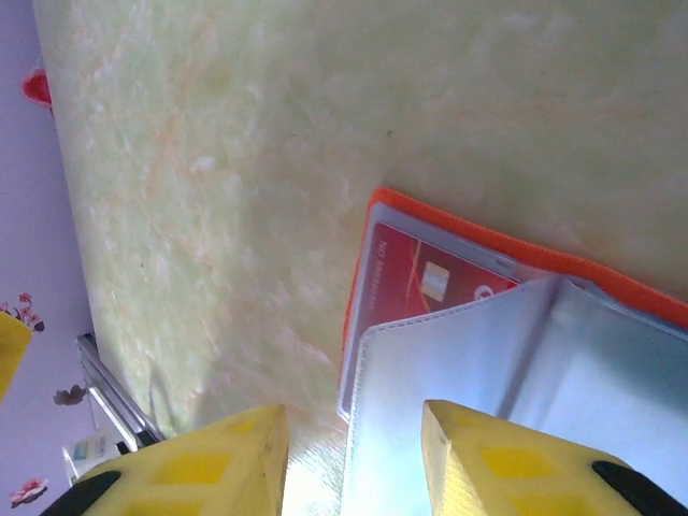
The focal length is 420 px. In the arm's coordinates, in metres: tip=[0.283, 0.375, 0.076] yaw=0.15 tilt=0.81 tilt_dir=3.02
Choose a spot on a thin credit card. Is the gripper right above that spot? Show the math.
Thin credit card: at (414, 278)
Spot straight below the gripper: (389, 400)
Offset right in the image ≈ -0.019 m (measured parallel to the ground, though from here the point appears right of the landing spot)
Offset up in the image ≈ 0.019 m
Image right, in the arm's axes = (cos(yaw), sin(yaw)) = (cos(0.15), sin(0.15)) = (0.989, 0.149)
Image up, in the arm's axes = (-sin(yaw), cos(yaw)) = (-0.149, 0.989)
Move = offset right · image right + offset up · image up = -0.019 · (0.989, 0.149) + 0.019 · (-0.149, 0.989) = (-0.022, 0.016) m
Goal = tip + move = (0.283, 0.375) + (-0.022, 0.016) = (0.261, 0.391) m
Distance to move = √((-0.022)² + 0.016²) = 0.027 m
Lined up (within 0.02 m)? 0.027 ≥ 0.02, so no
